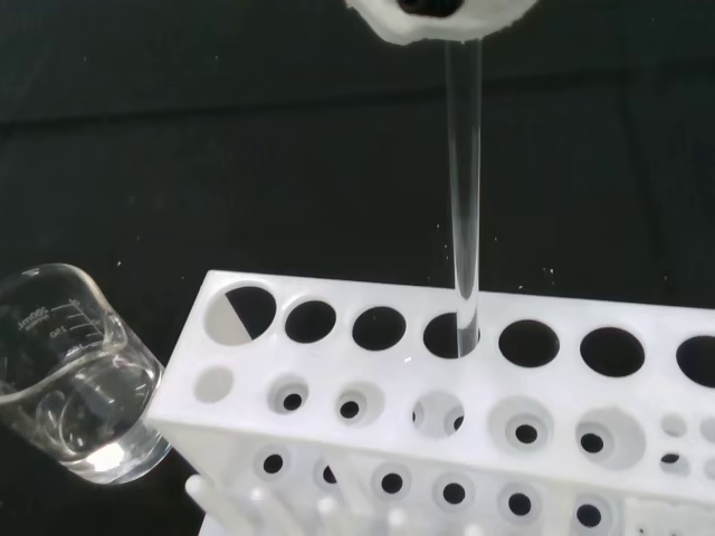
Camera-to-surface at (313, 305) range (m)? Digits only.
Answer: 0.288
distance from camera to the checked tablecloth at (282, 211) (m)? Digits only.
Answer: No checked tablecloth in view
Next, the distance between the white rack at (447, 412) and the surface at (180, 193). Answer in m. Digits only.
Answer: 0.275
